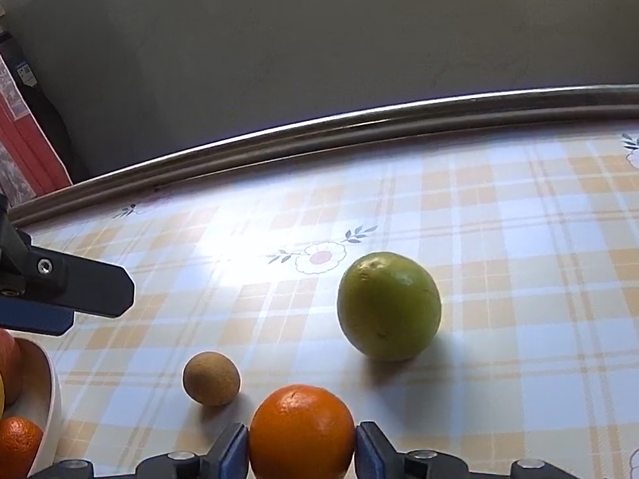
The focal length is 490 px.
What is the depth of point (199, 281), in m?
0.318
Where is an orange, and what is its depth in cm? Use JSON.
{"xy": [14, 443], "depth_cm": 21.3}
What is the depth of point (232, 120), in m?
1.459
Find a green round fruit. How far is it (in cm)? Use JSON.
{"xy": [387, 295], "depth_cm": 19.4}
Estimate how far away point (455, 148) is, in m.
0.341
